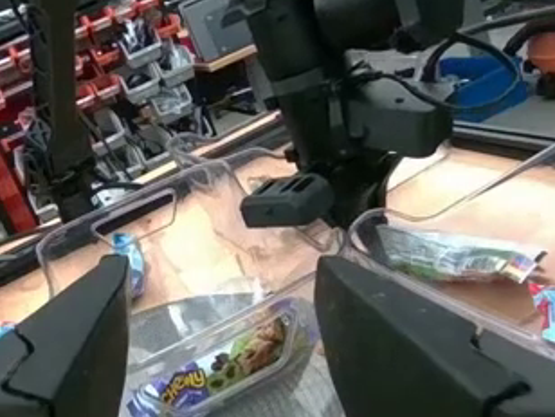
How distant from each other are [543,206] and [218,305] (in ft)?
0.846

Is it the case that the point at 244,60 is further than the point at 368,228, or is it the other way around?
the point at 244,60

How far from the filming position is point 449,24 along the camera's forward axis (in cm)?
35.2

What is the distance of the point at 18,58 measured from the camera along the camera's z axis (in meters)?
2.035

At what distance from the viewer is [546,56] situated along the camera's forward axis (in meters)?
2.767

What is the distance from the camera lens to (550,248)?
16.80 inches

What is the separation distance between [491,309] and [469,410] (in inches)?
13.31

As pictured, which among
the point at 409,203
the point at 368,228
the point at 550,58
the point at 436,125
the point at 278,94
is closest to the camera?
the point at 436,125

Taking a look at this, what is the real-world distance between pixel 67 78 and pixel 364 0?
15.63 inches

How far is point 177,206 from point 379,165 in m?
0.382

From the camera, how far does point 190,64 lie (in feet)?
7.458

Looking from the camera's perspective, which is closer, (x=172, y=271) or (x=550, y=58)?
(x=172, y=271)

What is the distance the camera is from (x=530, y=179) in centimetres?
51.6

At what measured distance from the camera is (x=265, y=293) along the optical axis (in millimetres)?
485

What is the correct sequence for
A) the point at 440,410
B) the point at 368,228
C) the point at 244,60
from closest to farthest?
1. the point at 440,410
2. the point at 368,228
3. the point at 244,60

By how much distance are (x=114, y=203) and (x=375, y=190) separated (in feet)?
1.384

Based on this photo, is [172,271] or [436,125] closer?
[436,125]

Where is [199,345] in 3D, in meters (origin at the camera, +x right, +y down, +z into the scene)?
(-0.052, 0.089, 0.381)

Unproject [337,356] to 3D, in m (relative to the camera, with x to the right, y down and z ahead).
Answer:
(0.009, 0.024, 0.099)

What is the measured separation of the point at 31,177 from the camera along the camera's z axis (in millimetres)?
710

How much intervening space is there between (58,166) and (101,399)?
2.179 feet

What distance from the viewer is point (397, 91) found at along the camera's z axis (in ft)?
1.258

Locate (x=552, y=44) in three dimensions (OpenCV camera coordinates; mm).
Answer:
(1172, -719, 2746)
